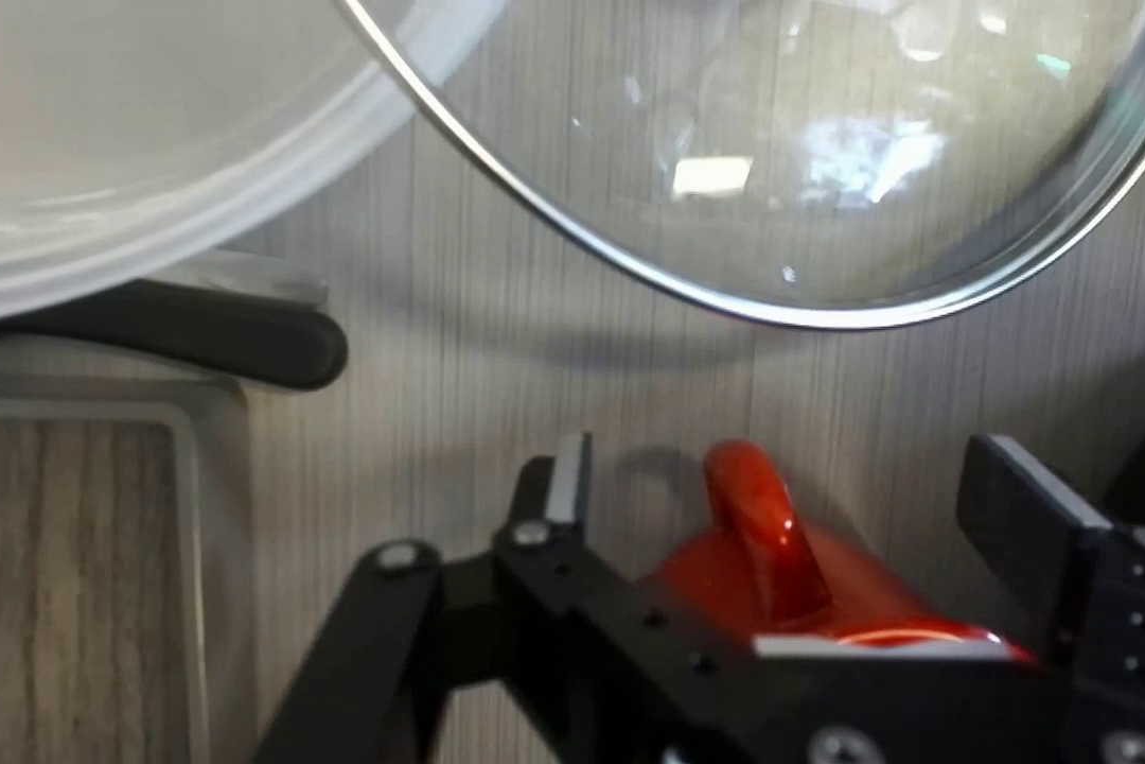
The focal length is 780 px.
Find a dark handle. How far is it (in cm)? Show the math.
Pixel: (265, 341)
Edge pixels: (150, 353), (159, 283)
Size in the image = sqrt((159 - 150)^2 + (353 - 283)^2) = 71 px
Physical size: about 1.7 cm
Depth = focal length * physical size / size in the image = 780 * 1.7 / 71 = 18.7 cm
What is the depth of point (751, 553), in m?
0.158
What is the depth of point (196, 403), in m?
0.187
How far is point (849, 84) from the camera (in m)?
0.205
